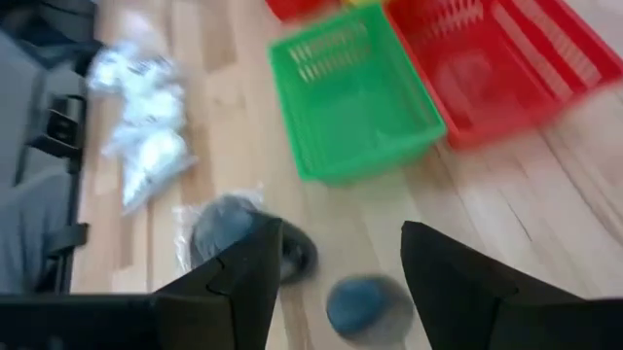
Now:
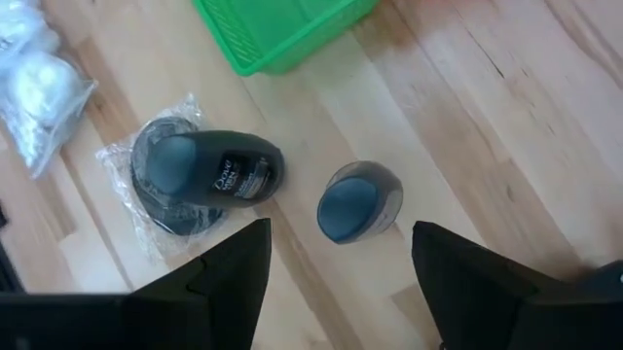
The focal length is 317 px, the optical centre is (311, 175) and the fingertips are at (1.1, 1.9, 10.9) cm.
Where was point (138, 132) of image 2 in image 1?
[210, 201]
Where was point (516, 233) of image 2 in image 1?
out of view
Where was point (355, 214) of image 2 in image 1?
[358, 309]
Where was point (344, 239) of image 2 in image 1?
[344, 330]
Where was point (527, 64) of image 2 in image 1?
[554, 232]
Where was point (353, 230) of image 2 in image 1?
[354, 324]
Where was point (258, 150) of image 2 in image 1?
[297, 239]
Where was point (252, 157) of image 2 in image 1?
[290, 243]
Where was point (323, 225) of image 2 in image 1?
[330, 310]
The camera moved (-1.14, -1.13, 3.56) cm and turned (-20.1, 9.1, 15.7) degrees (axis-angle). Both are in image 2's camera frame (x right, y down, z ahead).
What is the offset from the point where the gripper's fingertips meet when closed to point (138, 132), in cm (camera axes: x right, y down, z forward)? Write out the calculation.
In image 1: (210, 201)
Lens distortion: small
With the camera's turn undone = (210, 201) rotated by (20.1, -9.1, -15.7) degrees = (145, 124)
Disparity in y = 124 − 132 = -8 px, too small to triangulate
Depth by eye ≈ 26.1 cm
Right of the camera ≈ -14.4 cm
Down from the camera ≈ -3.6 cm
Offset = (right, down, depth) − fingertips = (-14.4, -3.6, 26.1) − (1.1, 1.9, 10.9) = (-15.5, -5.5, 15.2) cm
If I closed now, would that point be between the fingertips? no
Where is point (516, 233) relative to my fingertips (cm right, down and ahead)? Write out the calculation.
In image 1: out of view, so can't triangulate
Depth by eye ≈ 20.7 cm
Right of the camera = (x − centre x) × depth / focal length = (516 − 311) × 20.7 / 317 = 13.4 cm
Down from the camera = (y − centre y) × depth / focal length = (233 − 175) × 20.7 / 317 = 3.8 cm
Offset = (right, down, depth) − fingertips = (13.4, 3.8, 20.7) − (1.1, 1.9, 10.9) = (12.3, 1.9, 9.8) cm
If I closed now, would that point be between the fingertips? no
